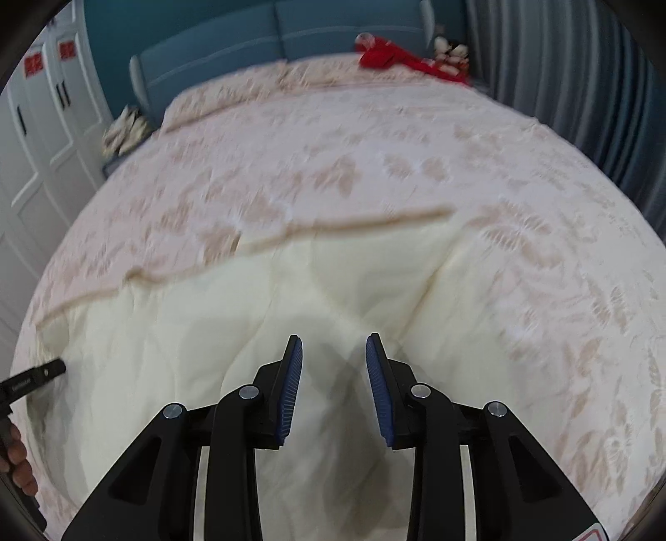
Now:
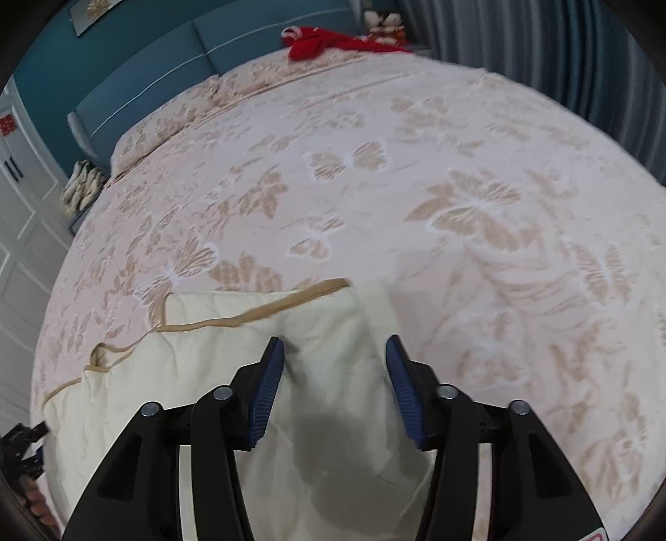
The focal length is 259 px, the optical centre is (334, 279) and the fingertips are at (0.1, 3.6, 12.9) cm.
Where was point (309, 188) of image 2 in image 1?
[383, 180]
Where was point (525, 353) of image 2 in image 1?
[542, 345]
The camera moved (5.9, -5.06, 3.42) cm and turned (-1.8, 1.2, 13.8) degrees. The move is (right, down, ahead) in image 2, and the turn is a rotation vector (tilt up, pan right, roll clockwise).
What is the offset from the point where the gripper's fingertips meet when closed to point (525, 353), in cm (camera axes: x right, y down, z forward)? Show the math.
In image 1: (542, 345)
Lens distortion: too large to triangulate
Estimated depth ≈ 15.4 cm
Right of the camera ≈ 14.8 cm
Down from the camera ≈ 5.7 cm
Offset = (right, down, depth) − fingertips = (14.8, 5.7, 15.4) − (0.1, 3.6, 12.9) = (14.7, 2.1, 2.5) cm
If I closed now, would that point be between the fingertips? no
